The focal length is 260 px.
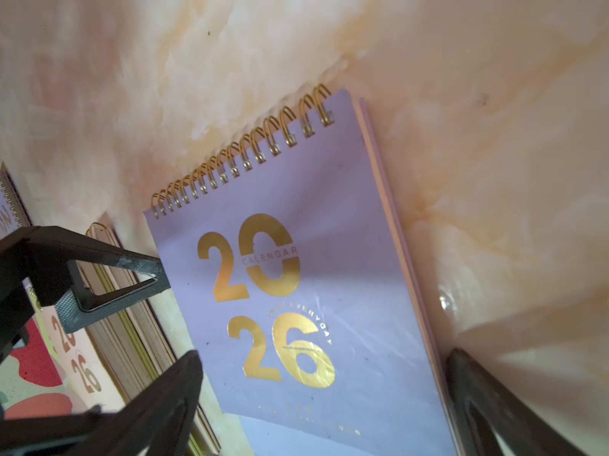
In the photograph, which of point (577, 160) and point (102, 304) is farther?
point (102, 304)

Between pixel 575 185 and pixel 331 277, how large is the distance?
3.02 inches

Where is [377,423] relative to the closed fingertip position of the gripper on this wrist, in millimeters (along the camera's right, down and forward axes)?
(24, 28, 11)

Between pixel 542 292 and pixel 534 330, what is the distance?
0.01 meters

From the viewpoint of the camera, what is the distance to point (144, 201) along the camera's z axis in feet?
0.64

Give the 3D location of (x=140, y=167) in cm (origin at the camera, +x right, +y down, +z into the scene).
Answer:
(-11.3, -3.9, 18.4)

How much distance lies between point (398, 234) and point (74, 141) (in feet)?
0.94

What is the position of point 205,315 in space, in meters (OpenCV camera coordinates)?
(-0.062, 0.051, 0.167)

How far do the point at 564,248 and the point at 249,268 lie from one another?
0.12 meters

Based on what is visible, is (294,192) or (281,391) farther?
(281,391)

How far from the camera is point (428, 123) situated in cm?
7.7

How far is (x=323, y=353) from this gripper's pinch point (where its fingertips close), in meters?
0.02

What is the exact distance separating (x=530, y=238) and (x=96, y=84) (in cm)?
26.2

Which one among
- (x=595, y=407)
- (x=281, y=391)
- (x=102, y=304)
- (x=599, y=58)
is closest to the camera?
(x=599, y=58)

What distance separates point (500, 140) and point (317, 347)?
0.10 meters

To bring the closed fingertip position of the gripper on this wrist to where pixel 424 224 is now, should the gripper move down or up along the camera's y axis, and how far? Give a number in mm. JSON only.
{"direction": "up", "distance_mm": 50}

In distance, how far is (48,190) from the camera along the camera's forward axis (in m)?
0.31

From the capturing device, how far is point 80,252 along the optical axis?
0.15 meters

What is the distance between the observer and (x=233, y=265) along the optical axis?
0.14 metres

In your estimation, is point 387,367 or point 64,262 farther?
point 64,262

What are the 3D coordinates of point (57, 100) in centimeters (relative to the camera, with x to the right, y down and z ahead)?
(-21.2, -10.4, 23.4)

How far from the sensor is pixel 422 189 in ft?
0.28

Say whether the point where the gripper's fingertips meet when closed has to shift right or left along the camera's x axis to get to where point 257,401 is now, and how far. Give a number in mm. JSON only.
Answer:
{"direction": "left", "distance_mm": 35}

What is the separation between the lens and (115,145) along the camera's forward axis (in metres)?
0.20

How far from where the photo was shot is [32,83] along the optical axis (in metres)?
0.26

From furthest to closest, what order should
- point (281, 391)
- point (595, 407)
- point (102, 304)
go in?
point (102, 304), point (281, 391), point (595, 407)

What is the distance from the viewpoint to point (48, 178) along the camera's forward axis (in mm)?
302
